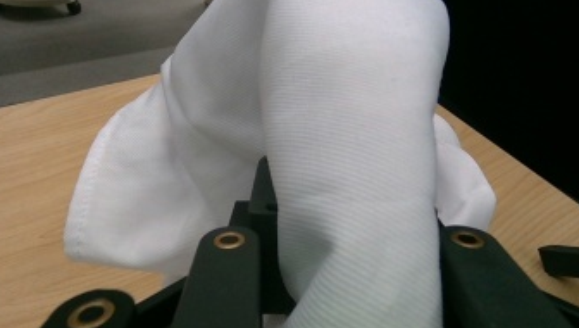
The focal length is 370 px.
Camera distance of the cloth at (336, 97), in centimetres?
=> I'd estimate 6.7 centimeters.
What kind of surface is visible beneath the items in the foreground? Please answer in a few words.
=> A light wood-grain tabletop.
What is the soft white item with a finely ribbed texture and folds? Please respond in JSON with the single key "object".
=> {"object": "cloth"}
In this picture, how far from the camera is pixel (140, 35), in centimetres?
=> 173.0 centimeters from the camera.
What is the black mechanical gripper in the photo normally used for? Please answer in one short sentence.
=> It is normally used for grasping and holding objects.
